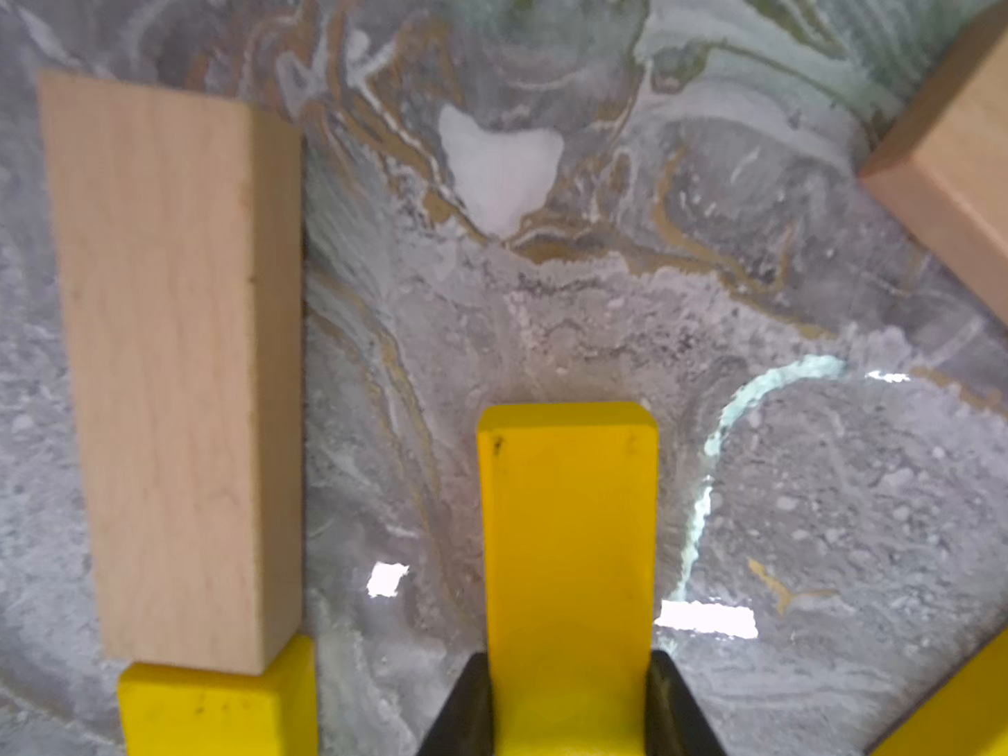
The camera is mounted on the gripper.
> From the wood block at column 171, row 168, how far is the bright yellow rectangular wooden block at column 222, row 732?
About 9.1 cm.
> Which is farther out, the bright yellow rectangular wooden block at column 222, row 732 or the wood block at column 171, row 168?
The bright yellow rectangular wooden block.
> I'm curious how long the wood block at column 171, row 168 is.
About 8.8 cm.
